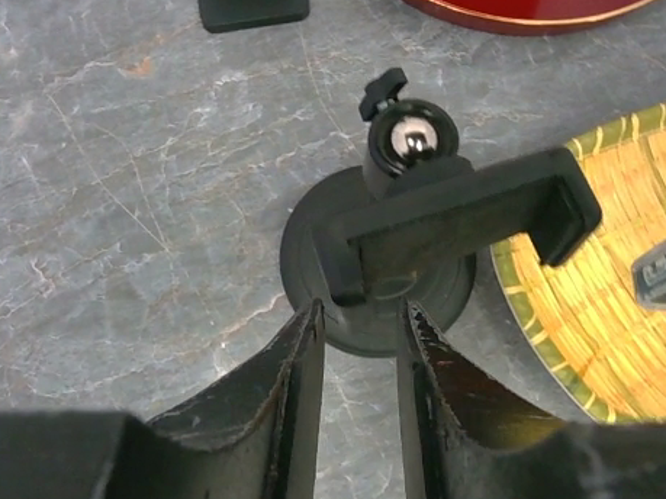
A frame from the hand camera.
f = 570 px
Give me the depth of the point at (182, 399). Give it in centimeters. 31.8
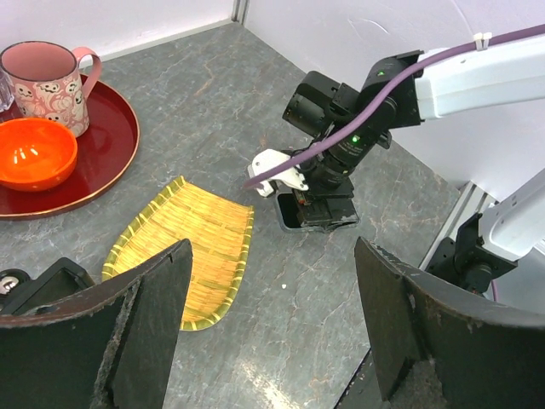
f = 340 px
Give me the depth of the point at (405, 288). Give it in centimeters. 9.3
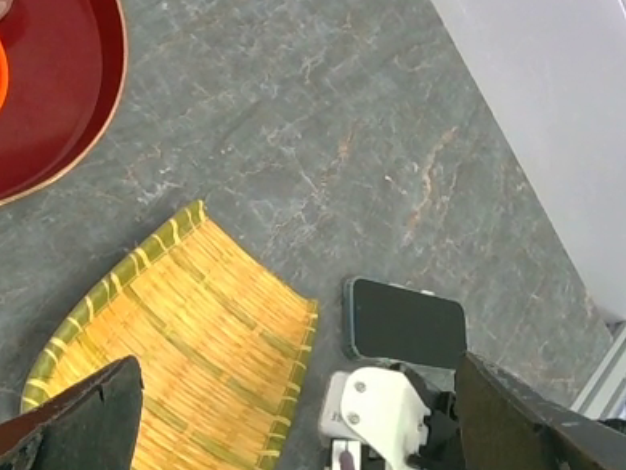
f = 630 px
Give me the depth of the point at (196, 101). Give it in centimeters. 52.1
